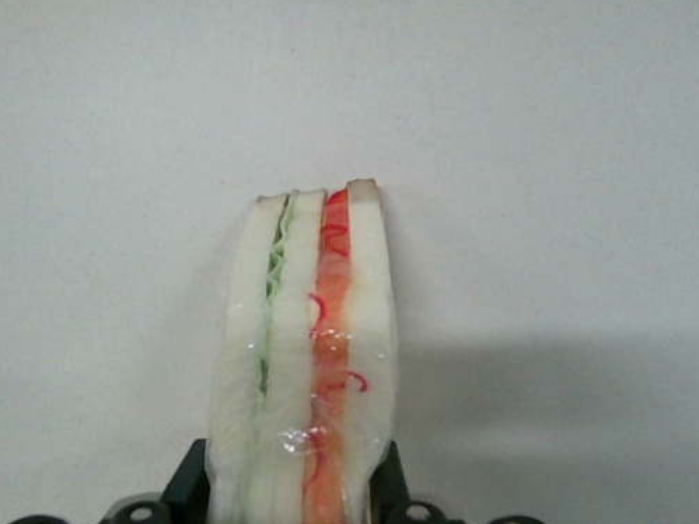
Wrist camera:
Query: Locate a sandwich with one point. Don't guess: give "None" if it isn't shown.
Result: <304, 411>
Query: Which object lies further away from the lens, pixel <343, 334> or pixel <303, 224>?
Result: Pixel <303, 224>
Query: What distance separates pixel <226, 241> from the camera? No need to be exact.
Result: 21 cm
